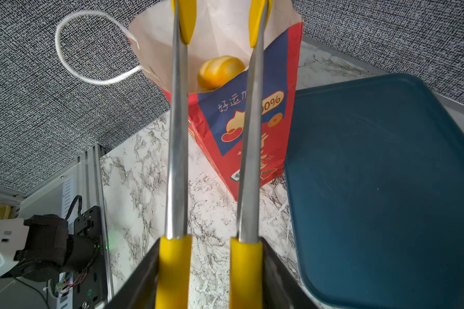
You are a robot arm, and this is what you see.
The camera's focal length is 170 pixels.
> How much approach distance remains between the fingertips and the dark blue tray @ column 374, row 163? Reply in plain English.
The dark blue tray is 7.7 in ahead.
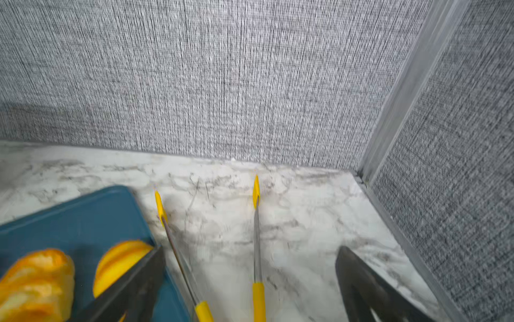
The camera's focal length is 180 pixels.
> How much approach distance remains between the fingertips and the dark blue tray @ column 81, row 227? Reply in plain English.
The dark blue tray is 5.9 in ahead.
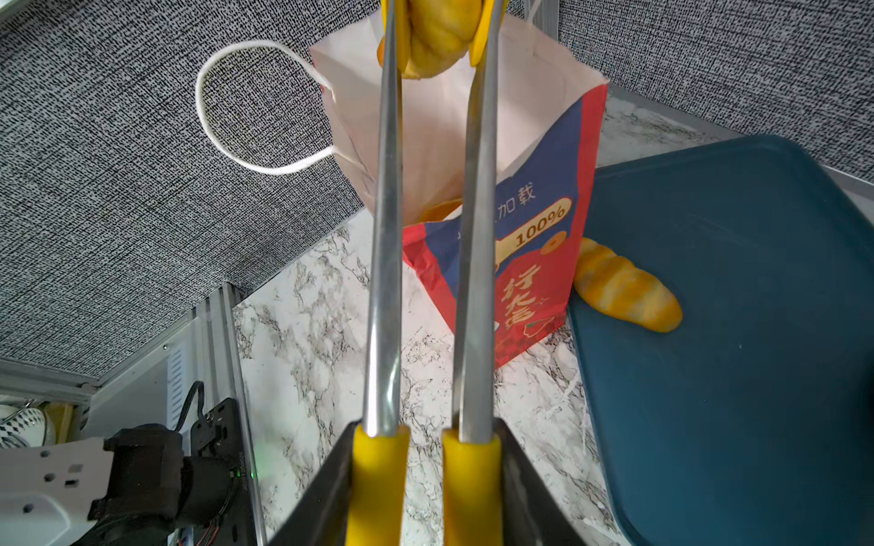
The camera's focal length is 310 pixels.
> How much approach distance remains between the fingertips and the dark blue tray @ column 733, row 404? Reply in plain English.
The dark blue tray is 4.8 in ahead.
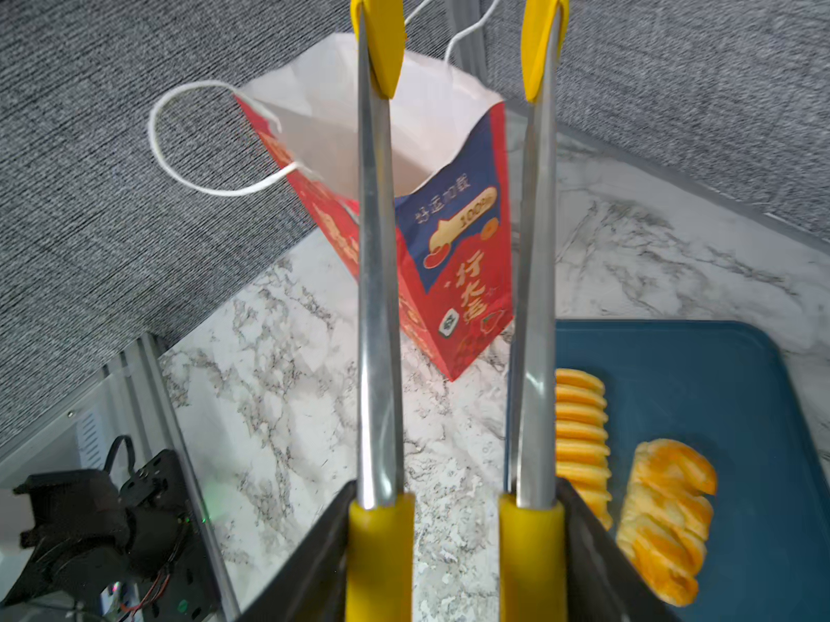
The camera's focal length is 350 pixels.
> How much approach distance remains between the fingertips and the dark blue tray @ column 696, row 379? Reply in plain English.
The dark blue tray is 9.0 in ahead.
